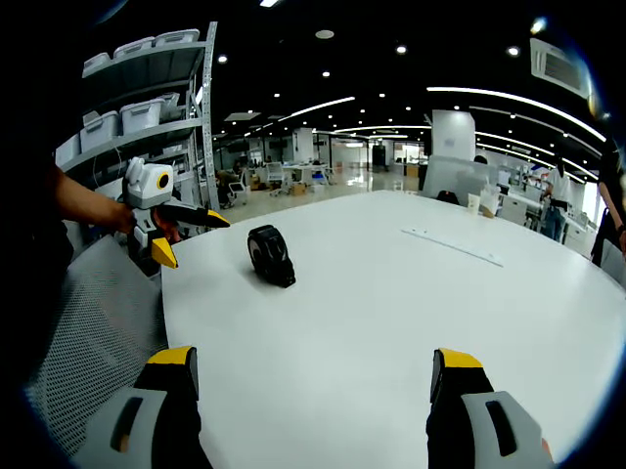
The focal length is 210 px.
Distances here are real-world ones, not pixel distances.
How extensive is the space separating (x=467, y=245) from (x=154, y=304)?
2.322 ft

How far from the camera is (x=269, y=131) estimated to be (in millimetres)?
4855

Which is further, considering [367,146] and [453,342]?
[367,146]

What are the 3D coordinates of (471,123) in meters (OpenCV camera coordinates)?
(3.717, -3.012, 3.178)

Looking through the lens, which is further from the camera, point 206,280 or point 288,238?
point 288,238

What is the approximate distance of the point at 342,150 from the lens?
5.042m

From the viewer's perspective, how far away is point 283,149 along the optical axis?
5145 millimetres

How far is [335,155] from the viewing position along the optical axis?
5.063 meters

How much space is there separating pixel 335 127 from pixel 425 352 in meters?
5.905

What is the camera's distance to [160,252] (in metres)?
0.214

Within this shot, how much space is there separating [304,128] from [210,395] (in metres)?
5.900

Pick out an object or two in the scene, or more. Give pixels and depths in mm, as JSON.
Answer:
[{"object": "metal shelving rack", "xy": [169, 130], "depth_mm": 648}]

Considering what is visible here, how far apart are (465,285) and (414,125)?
19.278ft

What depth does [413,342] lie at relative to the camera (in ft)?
0.675

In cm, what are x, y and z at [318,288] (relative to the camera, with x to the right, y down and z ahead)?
(0.4, 6.0, 31.5)

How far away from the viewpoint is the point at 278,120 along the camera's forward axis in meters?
4.698

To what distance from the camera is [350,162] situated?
5.112 meters

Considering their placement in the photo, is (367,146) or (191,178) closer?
(191,178)
